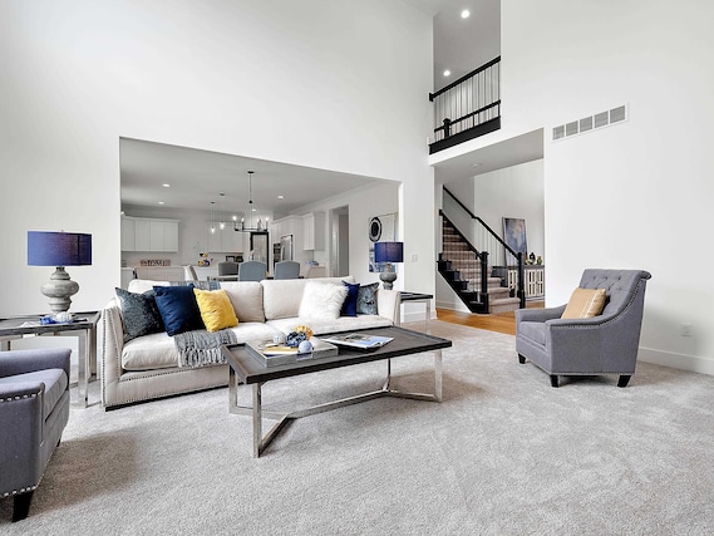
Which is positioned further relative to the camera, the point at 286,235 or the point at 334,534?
the point at 286,235

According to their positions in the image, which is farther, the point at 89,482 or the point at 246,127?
the point at 246,127

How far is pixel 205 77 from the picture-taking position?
4417mm

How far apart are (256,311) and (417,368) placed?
1.70 metres

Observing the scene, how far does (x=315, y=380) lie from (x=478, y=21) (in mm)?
7152

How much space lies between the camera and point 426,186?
6.39m

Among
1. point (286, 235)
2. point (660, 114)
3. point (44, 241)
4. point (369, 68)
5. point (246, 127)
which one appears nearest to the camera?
point (44, 241)

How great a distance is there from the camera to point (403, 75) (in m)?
6.24

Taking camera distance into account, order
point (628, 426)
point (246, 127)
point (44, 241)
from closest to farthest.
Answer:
1. point (628, 426)
2. point (44, 241)
3. point (246, 127)

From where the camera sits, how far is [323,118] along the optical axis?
534 centimetres

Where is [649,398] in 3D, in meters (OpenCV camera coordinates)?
(2.22, 0.99, 2.74)

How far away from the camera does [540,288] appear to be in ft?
28.9

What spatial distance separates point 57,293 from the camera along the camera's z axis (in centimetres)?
285

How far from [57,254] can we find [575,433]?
3.76 meters

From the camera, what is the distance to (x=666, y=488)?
65.4 inches

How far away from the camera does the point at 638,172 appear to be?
380 cm

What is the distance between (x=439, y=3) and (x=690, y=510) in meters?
7.36

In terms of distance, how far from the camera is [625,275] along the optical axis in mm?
3163

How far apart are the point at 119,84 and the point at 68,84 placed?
1.49 ft

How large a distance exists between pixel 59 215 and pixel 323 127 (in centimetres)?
338

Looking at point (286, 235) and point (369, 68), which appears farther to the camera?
point (286, 235)

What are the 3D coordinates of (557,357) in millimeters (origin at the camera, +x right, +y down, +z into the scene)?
(1641, 728, 2956)

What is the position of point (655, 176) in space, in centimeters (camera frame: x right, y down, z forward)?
(303, -93, 367)
